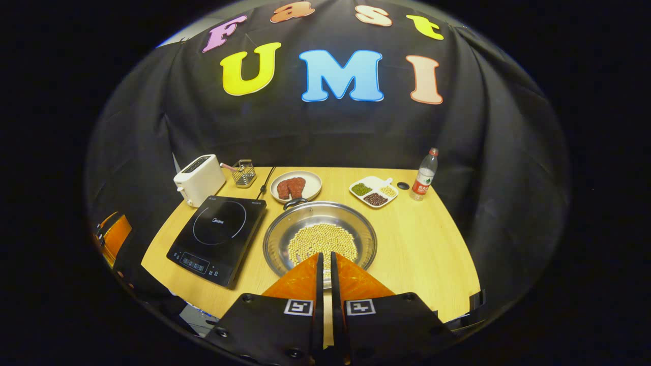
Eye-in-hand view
Q1. Is the divided dish at (374, 192) farther from the camera than point (449, 270)?
A1. Yes.

Q2. What depth does the camera see the bottle at (424, 176) at? (in mm) A rough figure will do. Leave out the unit.
A2. 488

Q3. Which object, point (286, 134) or the white toaster at (200, 179), has more distance to the camera?
A3. point (286, 134)

Q4. what depth is the steel pot at (283, 239) at
(in mm) A rough figure will do. Leave out the unit.
A4. 413

